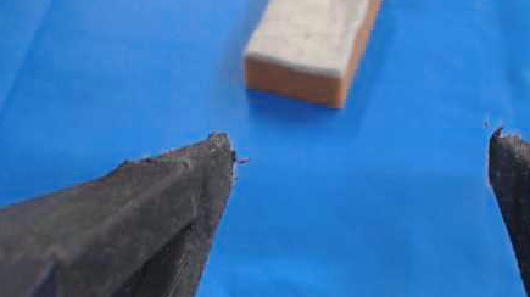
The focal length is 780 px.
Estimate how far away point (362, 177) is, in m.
0.401
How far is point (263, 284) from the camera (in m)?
0.355
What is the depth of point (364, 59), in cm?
45.8
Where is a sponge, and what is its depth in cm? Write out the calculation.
Location: (318, 17)
Edge pixels: (269, 2), (368, 39)
Span in pixels = √((368 - 269)² + (39 - 2)²) = 106 px
Physical span ≈ 6.1 cm
Depth = focal length · physical span / span in pixels = 780 · 6.1 / 106 = 44.9 cm
